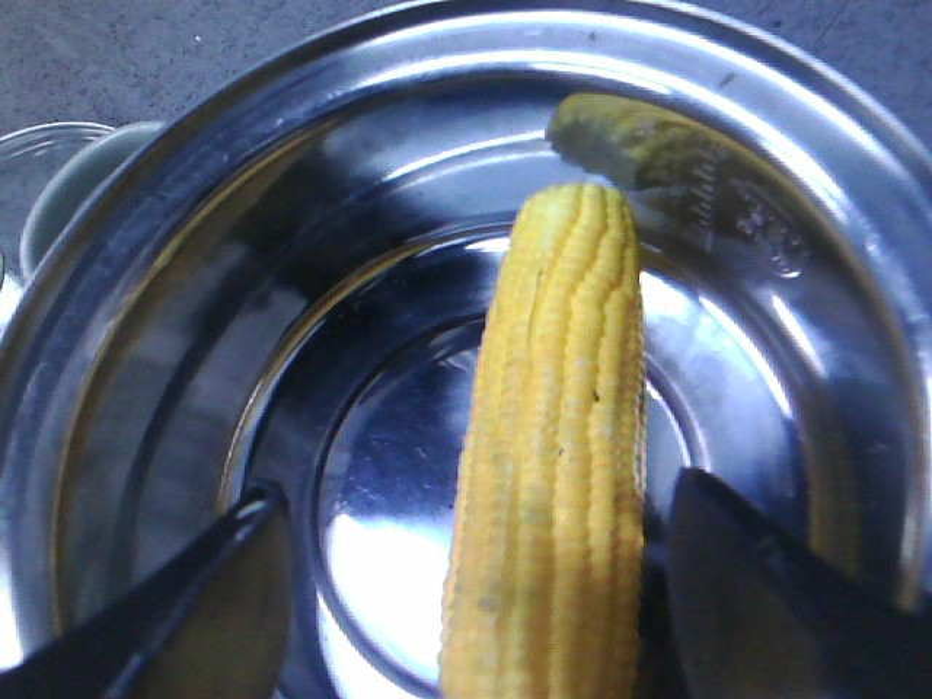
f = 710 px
Seen from the camera, the corn at (x=542, y=590) lies at a depth of 14.4 centimetres.
The pot at (x=259, y=306) sits 13.5 centimetres from the gripper's fingertips.
Compared with the jaws, the corn at (x=542, y=590) is off to the right.
